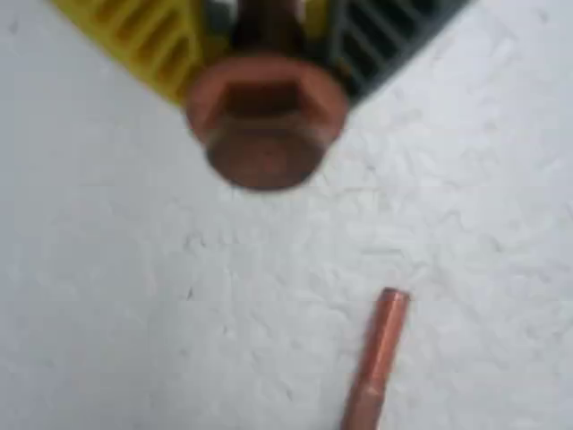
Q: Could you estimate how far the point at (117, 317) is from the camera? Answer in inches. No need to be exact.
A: 10 in
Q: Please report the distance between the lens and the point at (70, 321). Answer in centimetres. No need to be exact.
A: 25 cm
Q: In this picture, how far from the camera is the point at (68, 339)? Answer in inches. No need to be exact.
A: 10 in
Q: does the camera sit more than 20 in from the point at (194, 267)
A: No
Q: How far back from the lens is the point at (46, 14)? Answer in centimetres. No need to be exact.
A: 26 cm
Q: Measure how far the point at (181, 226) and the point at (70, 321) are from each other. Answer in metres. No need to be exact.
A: 0.09 m
